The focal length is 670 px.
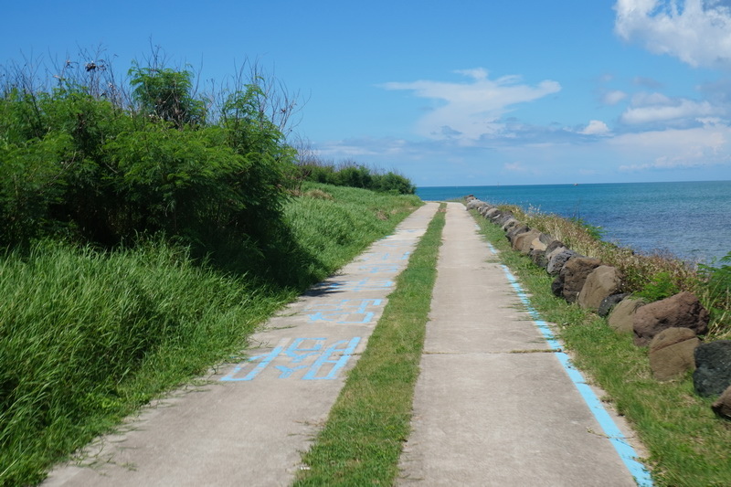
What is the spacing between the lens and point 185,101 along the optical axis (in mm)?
13031

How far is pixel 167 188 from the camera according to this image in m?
10.3

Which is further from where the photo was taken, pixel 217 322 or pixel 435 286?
pixel 435 286

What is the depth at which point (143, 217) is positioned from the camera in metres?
11.3

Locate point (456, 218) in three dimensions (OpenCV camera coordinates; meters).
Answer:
(4.86, -1.32, 36.06)

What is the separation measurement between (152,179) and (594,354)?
6.71m

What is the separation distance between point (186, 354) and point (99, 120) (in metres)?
4.78

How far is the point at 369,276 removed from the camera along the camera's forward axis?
14.8 m

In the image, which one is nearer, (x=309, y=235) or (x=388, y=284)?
(x=388, y=284)

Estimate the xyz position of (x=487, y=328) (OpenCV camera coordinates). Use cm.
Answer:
(165, 115, 911)

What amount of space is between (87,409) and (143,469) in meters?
1.39

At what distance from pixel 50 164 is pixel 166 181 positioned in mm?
1768

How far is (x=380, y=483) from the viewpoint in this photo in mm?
4379

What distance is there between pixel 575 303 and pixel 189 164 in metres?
6.25

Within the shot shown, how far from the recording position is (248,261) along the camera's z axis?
12.3 meters

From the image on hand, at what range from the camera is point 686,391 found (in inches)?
234

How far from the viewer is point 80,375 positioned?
6.21 m

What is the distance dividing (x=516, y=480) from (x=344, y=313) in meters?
6.24

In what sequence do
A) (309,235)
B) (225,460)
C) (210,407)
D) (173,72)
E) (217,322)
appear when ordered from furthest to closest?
(309,235) > (173,72) > (217,322) > (210,407) > (225,460)

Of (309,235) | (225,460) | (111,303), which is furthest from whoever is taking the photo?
(309,235)

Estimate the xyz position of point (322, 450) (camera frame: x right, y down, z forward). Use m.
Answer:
(-0.32, 1.53, 4.96)

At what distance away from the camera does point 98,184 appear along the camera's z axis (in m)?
10.3
